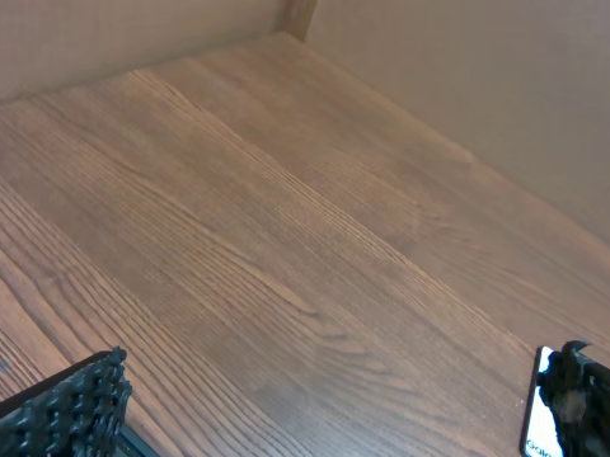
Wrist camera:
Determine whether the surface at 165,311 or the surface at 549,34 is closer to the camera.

The surface at 165,311

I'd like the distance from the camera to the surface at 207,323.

Approx. 410mm

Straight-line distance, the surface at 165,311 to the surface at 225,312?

Approx. 57mm

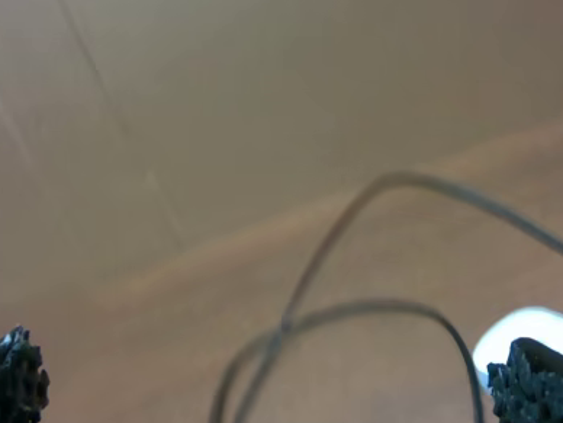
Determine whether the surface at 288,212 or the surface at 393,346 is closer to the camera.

The surface at 393,346

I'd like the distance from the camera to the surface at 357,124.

Approx. 608mm

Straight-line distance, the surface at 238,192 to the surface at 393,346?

Approx. 337mm

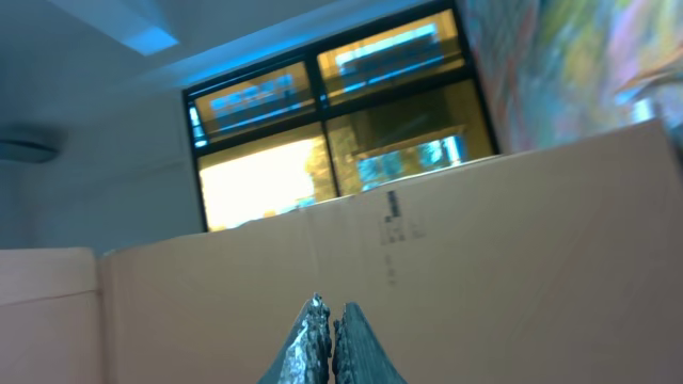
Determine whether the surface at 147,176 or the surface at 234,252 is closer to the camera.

The surface at 234,252

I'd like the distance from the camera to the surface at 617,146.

Approx. 736mm

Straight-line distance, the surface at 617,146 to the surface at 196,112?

Approx. 3281mm

